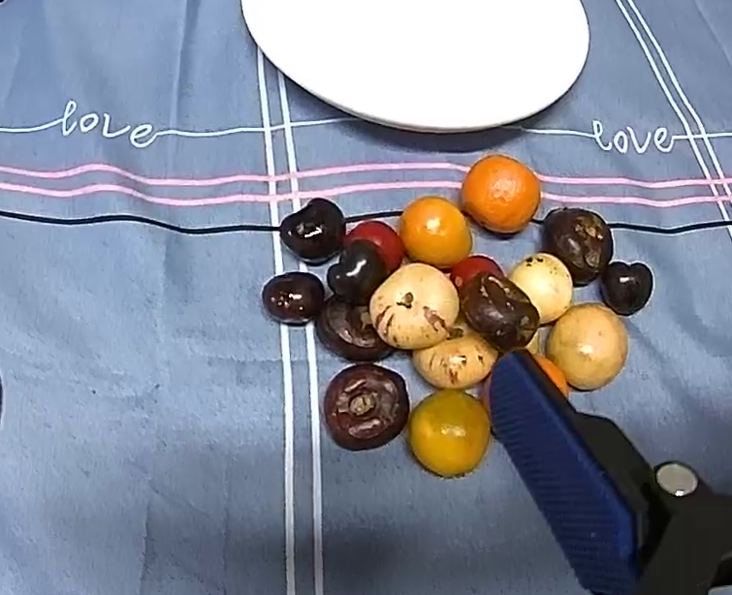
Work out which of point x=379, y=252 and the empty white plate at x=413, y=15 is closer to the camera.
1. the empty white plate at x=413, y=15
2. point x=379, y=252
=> 2
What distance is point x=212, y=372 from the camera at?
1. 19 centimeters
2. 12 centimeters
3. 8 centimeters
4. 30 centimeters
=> 4
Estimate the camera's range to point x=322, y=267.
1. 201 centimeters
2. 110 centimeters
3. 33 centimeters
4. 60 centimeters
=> 3
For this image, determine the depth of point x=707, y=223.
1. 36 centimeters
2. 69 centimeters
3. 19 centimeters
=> 1
